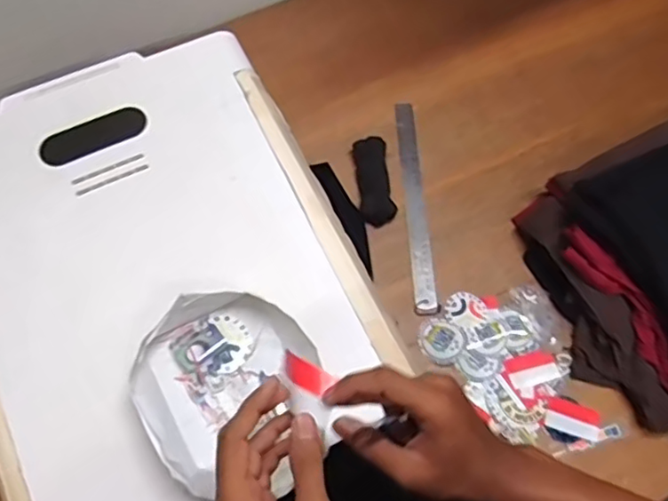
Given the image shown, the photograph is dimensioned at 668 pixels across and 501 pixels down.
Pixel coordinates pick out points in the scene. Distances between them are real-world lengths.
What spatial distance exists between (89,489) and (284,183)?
14.22 inches

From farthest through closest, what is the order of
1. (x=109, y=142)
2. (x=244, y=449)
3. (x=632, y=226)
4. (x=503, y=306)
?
(x=632, y=226) > (x=503, y=306) > (x=109, y=142) > (x=244, y=449)

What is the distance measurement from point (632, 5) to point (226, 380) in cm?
94.9

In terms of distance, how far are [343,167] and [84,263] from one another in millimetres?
395

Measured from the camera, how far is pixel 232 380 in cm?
58.8

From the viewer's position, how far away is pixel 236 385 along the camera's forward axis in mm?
587

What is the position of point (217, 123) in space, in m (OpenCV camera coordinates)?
(-0.135, -0.146, 0.699)

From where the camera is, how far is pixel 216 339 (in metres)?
0.593

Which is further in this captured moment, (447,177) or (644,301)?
(447,177)

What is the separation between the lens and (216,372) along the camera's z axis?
588 millimetres

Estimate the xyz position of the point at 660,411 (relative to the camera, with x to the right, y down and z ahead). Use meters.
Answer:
(0.396, 0.196, 0.735)

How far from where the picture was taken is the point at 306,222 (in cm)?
66.1

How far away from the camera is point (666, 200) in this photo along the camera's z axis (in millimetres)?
1414

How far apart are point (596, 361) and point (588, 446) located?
4.09 inches

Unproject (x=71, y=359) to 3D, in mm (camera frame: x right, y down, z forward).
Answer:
(-264, 109, 611)

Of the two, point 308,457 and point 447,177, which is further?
point 447,177

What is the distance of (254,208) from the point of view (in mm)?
673

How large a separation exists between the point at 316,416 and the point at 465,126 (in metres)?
0.583

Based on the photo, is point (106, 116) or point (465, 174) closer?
point (106, 116)

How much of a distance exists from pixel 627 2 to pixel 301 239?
2.606 feet

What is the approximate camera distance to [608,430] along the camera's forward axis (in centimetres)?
75.4

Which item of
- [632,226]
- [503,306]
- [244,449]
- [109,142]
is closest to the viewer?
[244,449]

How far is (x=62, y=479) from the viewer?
0.565 m
